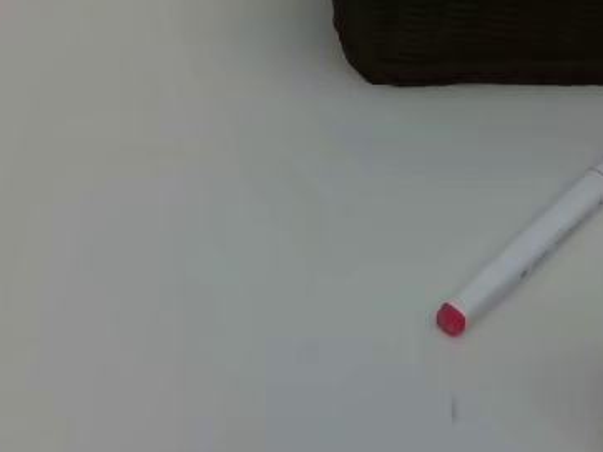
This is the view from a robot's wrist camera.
[request] Along the viewing direction, how far away is point (422, 32)? Answer in a sentence.
[reply] From the viewpoint of this photo, point (422, 32) is 0.513 m away.
[request] distance camera point (215, 359)
Answer in a sentence.
[reply] Point (215, 359) lies at roughly 0.450 m from the camera.
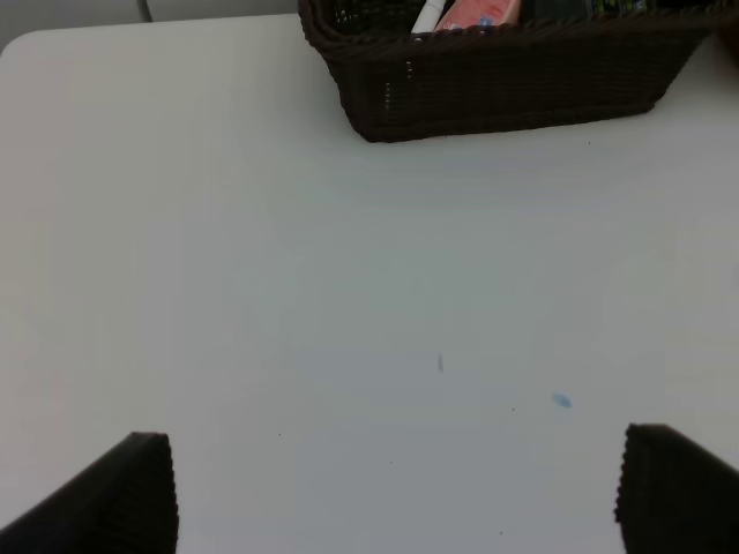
[request] Along the viewing direction, how far away is point (423, 54)? Answer in a sentence.
[reply] From the viewpoint of this photo, point (423, 54) is 0.459 m away.
[request] distance camera point (654, 377)
Answer in a sentence.
[reply] Point (654, 377) lies at roughly 0.429 m from the camera.
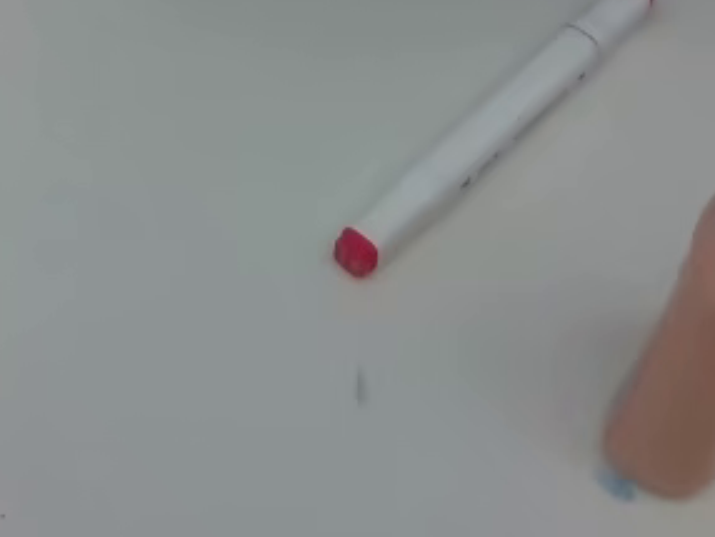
[request] Along the viewing direction, how far away is point (13, 43)? Answer in a sentence.
[reply] From the viewpoint of this photo, point (13, 43) is 0.462 m away.
[request] distance camera point (23, 256)
Answer in a sentence.
[reply] Point (23, 256) lies at roughly 0.430 m from the camera.
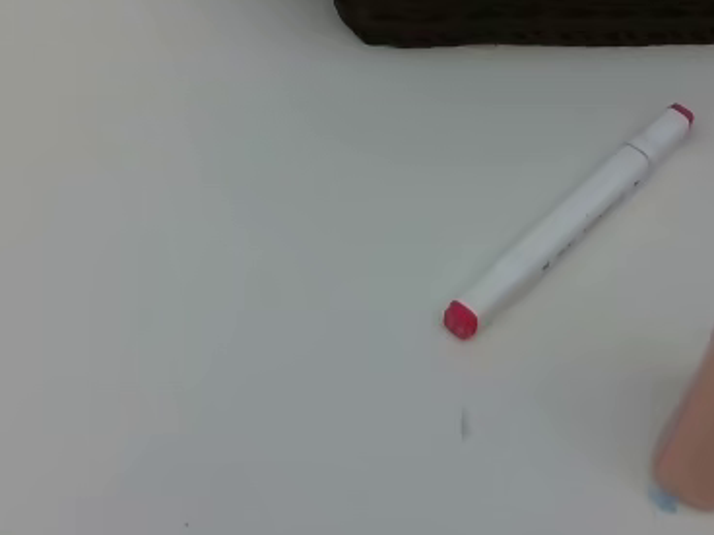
[request] Along the viewing direction, how far away is point (705, 472)? Answer in a sentence.
[reply] From the viewpoint of this photo, point (705, 472) is 0.396 m away.
[request] distance camera point (487, 97)
Answer in a sentence.
[reply] Point (487, 97) lies at roughly 0.501 m from the camera.
